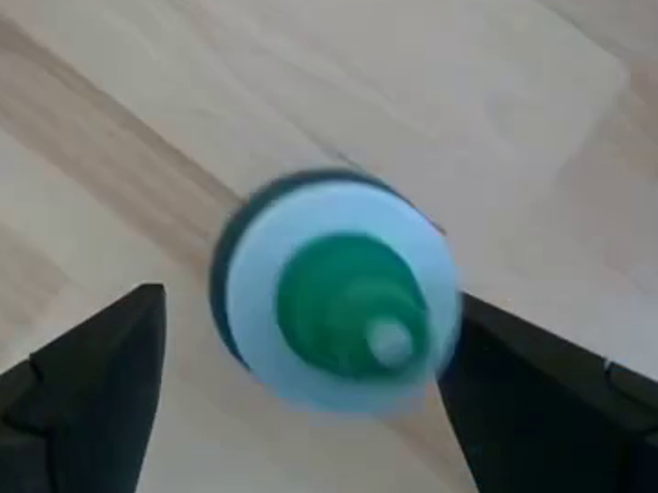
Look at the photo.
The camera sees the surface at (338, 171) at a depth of 6.5 inches.
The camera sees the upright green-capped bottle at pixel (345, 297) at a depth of 2.5 inches.
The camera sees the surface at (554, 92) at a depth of 6.7 inches.
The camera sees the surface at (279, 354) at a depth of 2.6 inches.
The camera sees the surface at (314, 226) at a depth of 2.7 inches.
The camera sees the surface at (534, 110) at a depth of 6.7 inches.
